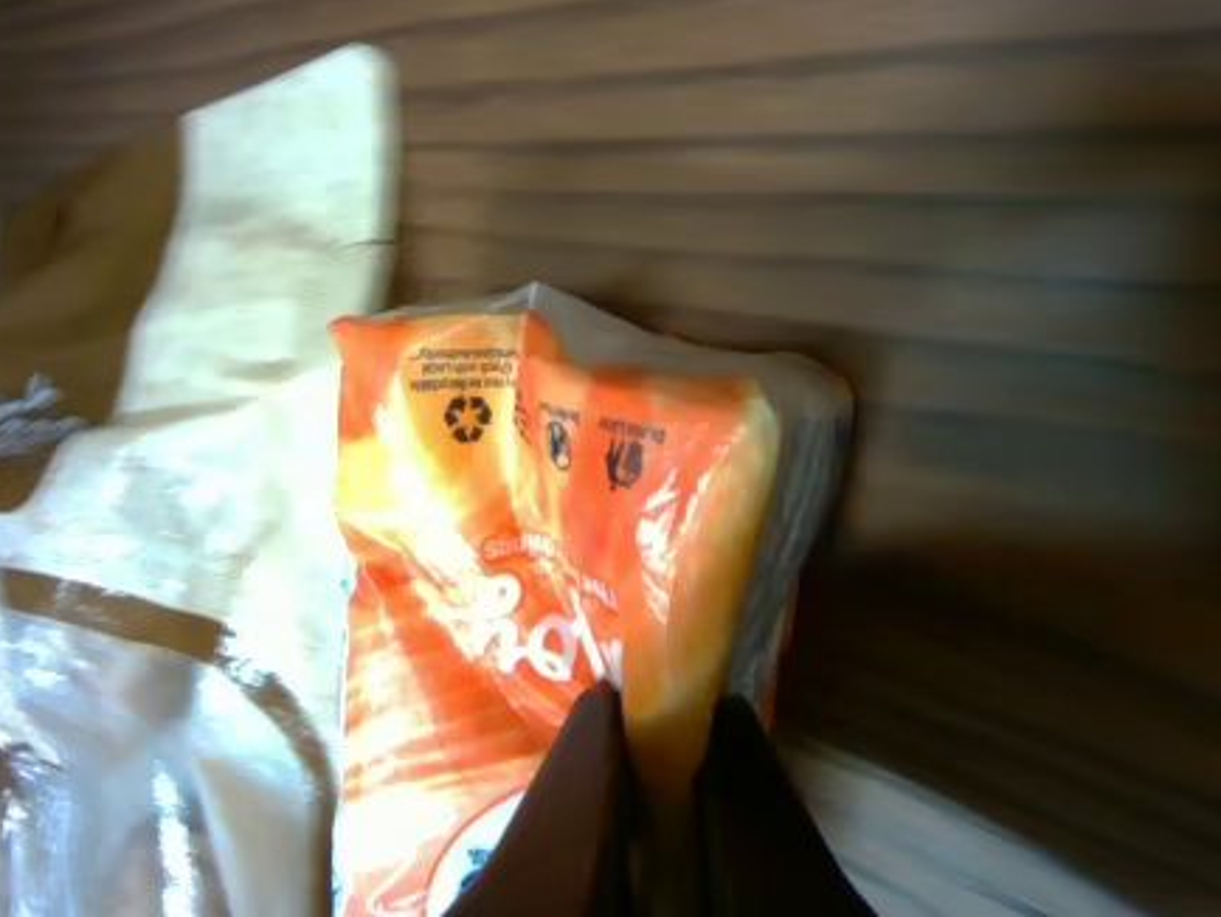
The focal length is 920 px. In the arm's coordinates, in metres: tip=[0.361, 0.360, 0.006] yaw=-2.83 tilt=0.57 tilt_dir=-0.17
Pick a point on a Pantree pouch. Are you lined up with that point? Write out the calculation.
Pantree pouch: at (589, 462)
Where the gripper would land: (726, 696)
Offset right in the image ≈ -0.005 m
Offset up in the image ≈ 0.031 m
Image right, in the arm's axes = (cos(yaw), sin(yaw)) = (cos(-2.83), sin(-2.83)) = (-0.952, -0.307)
Image up, in the arm's axes = (-sin(yaw), cos(yaw)) = (0.307, -0.952)
Move = offset right × image right + offset up × image up = -0.005 × (-0.952, -0.307) + 0.031 × (0.307, -0.952) = (0.014, -0.028) m
Target = tip + move = (0.361, 0.360) + (0.014, -0.028) = (0.375, 0.332) m
Length of the move = √(0.014² + (-0.028)²) = 0.031 m
Lined up (within 0.02 m)? 0.031 ≥ 0.02, so no
